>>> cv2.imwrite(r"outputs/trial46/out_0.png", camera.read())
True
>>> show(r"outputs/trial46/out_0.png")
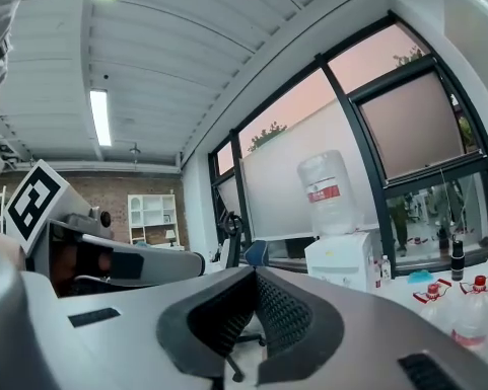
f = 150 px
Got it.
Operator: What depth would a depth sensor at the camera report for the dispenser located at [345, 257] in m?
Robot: about 0.58 metres
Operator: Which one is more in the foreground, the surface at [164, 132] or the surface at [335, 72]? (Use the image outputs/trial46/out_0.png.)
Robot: the surface at [335, 72]
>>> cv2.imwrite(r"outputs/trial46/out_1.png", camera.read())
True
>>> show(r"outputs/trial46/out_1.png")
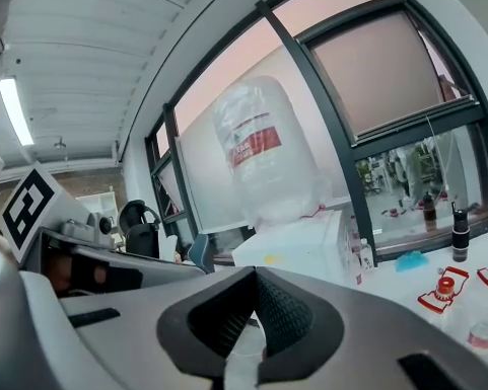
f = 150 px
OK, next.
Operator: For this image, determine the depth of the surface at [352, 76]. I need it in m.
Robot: about 0.69 metres
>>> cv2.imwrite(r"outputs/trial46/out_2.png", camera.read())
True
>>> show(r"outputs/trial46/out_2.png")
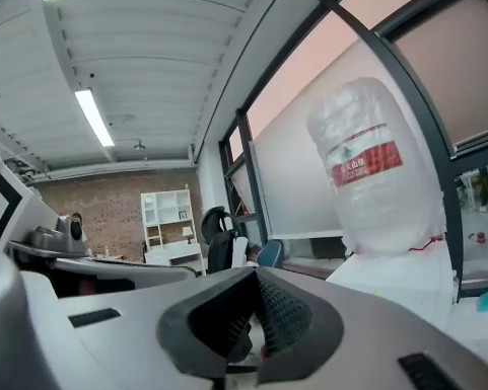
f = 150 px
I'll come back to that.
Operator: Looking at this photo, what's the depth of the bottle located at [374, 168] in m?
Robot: about 0.25 metres
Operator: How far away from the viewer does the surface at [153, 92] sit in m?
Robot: about 1.81 metres
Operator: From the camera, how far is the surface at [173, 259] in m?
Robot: about 3.00 metres
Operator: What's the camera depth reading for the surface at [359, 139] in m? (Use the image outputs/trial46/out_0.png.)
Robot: about 1.02 metres
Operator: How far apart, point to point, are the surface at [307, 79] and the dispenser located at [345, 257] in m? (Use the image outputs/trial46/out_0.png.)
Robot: about 1.90 metres
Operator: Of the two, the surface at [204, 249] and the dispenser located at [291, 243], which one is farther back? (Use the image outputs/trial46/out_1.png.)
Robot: the surface at [204, 249]
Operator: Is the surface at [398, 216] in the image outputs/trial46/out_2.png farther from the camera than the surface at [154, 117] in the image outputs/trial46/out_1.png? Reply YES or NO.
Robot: NO
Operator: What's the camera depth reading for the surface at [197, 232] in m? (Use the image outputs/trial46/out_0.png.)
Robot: about 3.17 metres
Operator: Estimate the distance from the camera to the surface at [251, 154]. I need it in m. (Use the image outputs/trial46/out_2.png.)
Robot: about 2.05 metres
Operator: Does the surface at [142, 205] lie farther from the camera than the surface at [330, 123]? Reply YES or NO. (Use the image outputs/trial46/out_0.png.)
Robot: YES
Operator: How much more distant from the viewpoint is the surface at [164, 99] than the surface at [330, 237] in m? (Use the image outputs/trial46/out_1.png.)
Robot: about 1.64 metres
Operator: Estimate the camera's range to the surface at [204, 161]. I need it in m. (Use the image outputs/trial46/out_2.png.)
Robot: about 3.10 metres
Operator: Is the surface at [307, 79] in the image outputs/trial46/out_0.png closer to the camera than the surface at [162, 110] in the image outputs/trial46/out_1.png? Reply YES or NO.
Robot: YES
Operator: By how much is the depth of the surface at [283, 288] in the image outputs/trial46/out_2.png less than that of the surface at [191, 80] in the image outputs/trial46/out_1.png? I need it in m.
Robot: 1.56 metres
